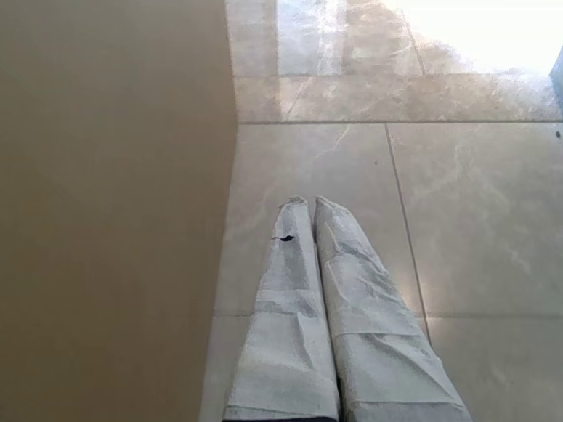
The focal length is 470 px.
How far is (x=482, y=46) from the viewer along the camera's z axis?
1.62 meters

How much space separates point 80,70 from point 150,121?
0.547 ft

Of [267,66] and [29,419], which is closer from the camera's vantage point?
[29,419]

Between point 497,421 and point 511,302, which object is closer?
point 497,421

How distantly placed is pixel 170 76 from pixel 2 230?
395 mm

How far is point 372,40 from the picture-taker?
65.64 inches

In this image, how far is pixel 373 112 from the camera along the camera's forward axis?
136.1cm

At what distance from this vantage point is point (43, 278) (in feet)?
0.95

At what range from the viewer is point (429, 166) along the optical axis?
1.19 m

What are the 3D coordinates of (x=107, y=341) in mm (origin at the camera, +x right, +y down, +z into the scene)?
(-145, 108, 387)

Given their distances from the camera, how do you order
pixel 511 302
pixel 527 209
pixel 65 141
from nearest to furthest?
1. pixel 65 141
2. pixel 511 302
3. pixel 527 209

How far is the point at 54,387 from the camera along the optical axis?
0.30m

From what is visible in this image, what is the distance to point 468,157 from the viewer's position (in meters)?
1.22

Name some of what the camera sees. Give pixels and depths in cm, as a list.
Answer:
- floor tiles (495,210): 108.0 cm

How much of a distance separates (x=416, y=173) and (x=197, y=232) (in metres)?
0.63

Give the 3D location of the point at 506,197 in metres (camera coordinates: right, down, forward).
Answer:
(0.518, -0.029, 1.110)

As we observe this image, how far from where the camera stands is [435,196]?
111.4 cm

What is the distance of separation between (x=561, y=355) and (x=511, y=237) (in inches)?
10.87
